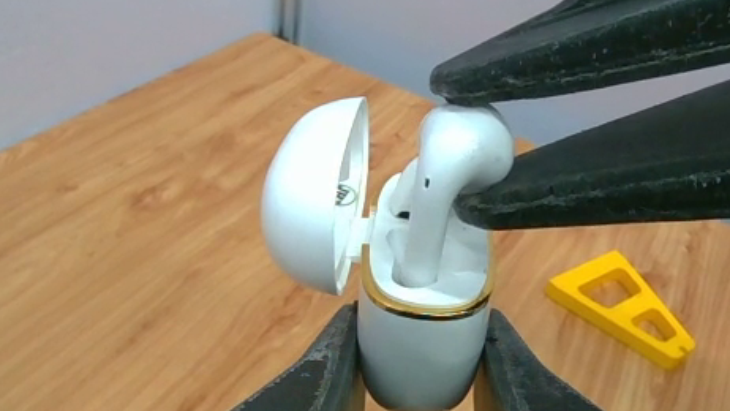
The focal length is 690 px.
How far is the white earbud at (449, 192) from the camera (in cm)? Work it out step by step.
Real size: about 2.9 cm
Edges: (415, 286), (480, 108)
Apparent size = sqrt((480 - 415)^2 + (286 - 108)^2) = 189 px
Depth = focal length * real size / apparent size = 690 * 2.9 / 189 = 10.6 cm
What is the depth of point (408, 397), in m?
0.11
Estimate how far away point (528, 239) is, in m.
0.69
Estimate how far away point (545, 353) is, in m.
0.57
